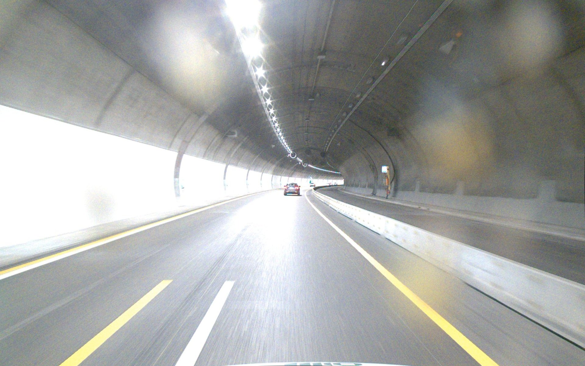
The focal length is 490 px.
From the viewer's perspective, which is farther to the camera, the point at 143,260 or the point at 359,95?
the point at 359,95

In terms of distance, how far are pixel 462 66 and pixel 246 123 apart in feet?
79.0

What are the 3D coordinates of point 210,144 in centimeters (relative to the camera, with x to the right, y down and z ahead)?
(-635, -251, 3614)

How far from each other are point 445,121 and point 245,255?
20930 mm

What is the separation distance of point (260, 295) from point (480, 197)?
21926 mm

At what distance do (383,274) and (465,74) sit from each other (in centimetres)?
1580

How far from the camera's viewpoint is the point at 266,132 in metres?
55.6

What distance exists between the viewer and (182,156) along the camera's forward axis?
29572 mm

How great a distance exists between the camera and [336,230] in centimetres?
1573

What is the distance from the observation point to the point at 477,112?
23848 mm

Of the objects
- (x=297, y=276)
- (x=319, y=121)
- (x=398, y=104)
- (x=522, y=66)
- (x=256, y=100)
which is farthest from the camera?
(x=319, y=121)

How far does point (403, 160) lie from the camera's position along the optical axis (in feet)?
143

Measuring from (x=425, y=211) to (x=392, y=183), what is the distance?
73.4 ft

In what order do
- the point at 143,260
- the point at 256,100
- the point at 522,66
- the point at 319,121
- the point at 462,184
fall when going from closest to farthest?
1. the point at 143,260
2. the point at 522,66
3. the point at 462,184
4. the point at 256,100
5. the point at 319,121

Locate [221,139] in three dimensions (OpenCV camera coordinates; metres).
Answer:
(-5.97, -3.00, 38.63)

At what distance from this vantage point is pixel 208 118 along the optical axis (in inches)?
1179

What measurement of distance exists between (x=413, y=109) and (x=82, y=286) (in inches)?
1065

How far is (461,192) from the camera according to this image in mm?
29023

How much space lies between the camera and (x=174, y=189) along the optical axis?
28.2m

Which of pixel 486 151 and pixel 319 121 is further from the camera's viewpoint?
pixel 319 121

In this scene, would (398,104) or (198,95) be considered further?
(398,104)

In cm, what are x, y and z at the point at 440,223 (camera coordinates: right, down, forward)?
(563, 162, 1930)

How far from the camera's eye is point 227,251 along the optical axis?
35.1 ft
